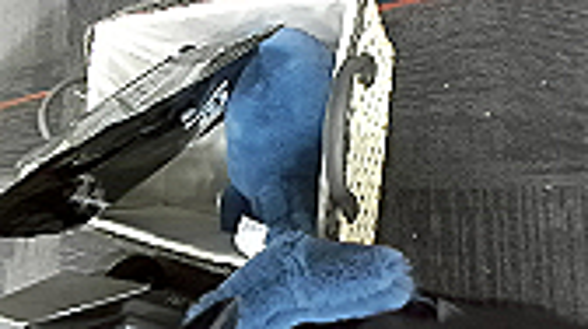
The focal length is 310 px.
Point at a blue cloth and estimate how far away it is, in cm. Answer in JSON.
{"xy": [316, 281], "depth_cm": 19.5}
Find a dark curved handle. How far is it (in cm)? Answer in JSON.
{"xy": [358, 64], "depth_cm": 24.7}
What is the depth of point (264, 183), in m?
0.341
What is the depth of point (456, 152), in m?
0.375
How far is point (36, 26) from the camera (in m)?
0.852
